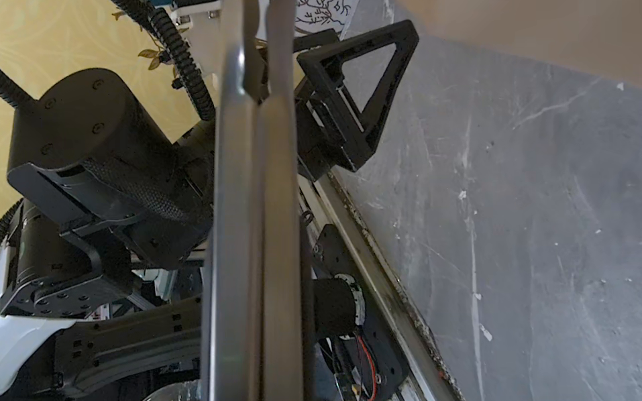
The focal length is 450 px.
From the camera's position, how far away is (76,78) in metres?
0.21

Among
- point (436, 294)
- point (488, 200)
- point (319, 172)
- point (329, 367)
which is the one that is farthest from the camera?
point (329, 367)

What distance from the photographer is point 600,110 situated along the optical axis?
13.04 inches

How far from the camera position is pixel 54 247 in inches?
10.16

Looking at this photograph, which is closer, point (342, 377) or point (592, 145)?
point (592, 145)

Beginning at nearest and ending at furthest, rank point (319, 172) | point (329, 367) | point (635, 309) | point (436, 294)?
point (319, 172), point (635, 309), point (436, 294), point (329, 367)

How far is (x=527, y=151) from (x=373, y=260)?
21.1 cm

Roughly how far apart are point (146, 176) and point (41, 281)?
104mm

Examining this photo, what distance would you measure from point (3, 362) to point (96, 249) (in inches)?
7.14

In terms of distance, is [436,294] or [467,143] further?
[436,294]

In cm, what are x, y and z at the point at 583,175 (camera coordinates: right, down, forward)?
(17.7, -1.8, 34.5)

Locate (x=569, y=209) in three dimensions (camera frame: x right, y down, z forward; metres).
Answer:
(0.171, 0.004, 0.354)

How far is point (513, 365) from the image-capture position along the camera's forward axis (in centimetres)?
39.8

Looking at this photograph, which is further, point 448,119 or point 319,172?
point 448,119

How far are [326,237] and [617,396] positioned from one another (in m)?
0.33

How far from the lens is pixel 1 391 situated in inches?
14.98

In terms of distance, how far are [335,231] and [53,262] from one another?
37.1 cm

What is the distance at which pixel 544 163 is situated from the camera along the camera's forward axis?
0.37 metres

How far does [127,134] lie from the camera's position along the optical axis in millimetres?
202

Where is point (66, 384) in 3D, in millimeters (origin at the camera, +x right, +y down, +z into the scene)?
(-250, 168, 421)

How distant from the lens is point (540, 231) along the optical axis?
0.37m

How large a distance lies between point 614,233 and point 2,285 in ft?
1.35

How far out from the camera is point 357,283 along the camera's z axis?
54.5cm
